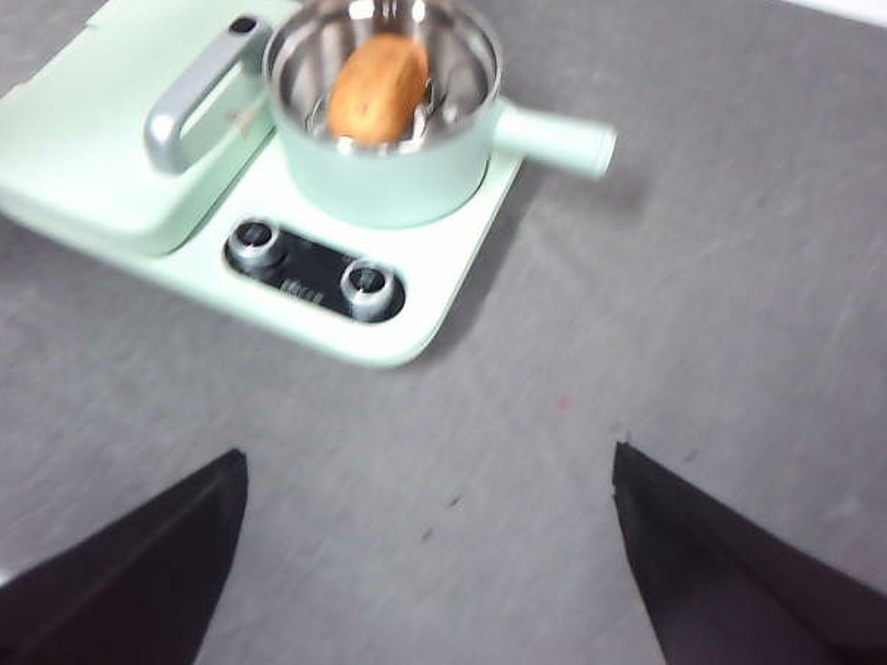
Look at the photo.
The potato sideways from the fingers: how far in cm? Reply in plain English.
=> My estimate is 3.3 centimetres to the left.
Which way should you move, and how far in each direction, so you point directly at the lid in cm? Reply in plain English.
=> Adjust 21.7 centimetres to the left and 0.9 centimetres up.
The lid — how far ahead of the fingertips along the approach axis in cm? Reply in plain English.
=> About 36.6 centimetres, forward only.
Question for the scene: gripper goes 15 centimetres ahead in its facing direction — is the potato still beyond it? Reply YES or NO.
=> YES
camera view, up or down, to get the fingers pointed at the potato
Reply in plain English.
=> Move the hand up.
